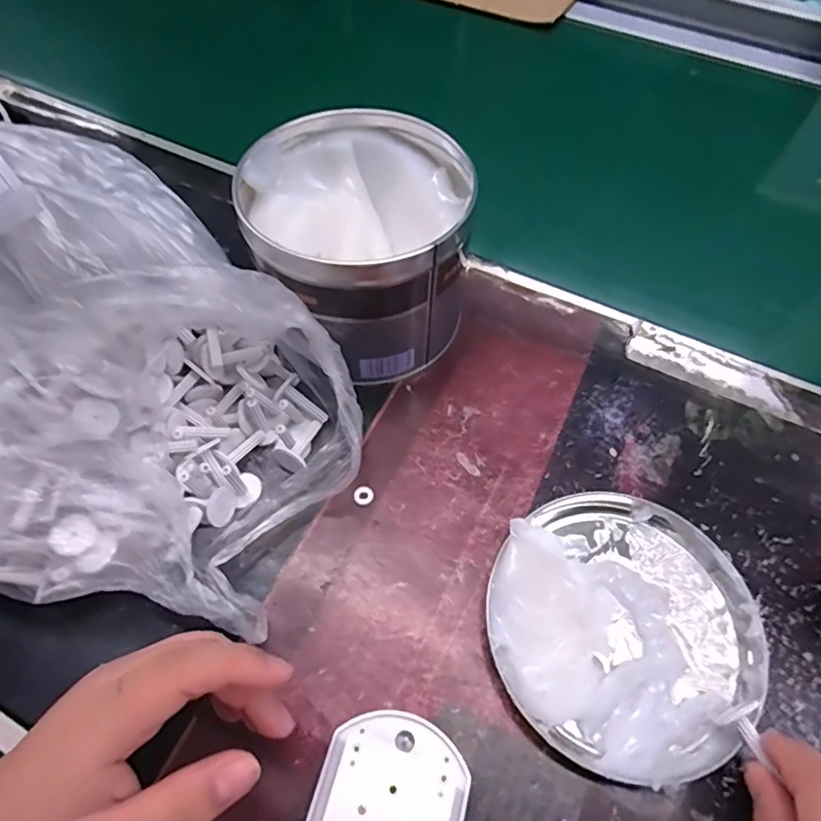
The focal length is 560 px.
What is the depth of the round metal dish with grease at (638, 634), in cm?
26.7
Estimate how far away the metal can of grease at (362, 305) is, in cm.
33.8
